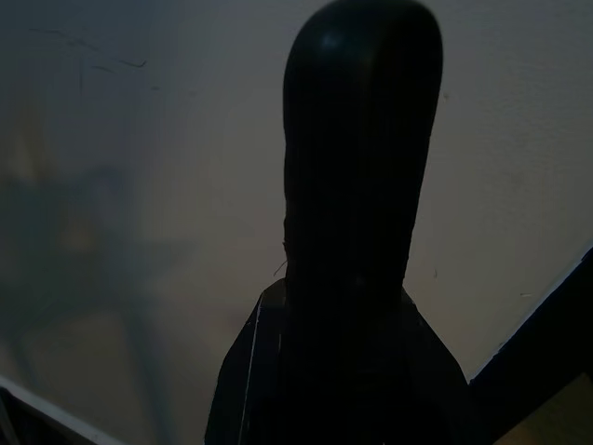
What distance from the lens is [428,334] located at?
78 millimetres

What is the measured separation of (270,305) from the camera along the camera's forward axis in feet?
0.270

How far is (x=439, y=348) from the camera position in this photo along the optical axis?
76 millimetres

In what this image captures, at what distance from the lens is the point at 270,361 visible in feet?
0.228
